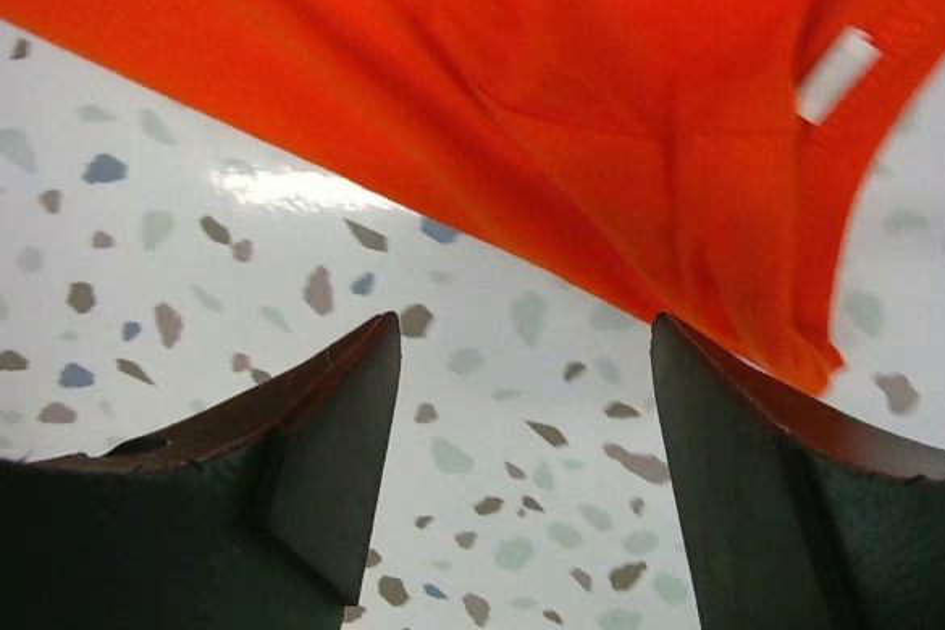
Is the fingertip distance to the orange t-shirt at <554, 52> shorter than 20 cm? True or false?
True
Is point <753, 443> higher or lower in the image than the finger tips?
Lower
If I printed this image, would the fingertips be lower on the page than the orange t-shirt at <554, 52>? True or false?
True
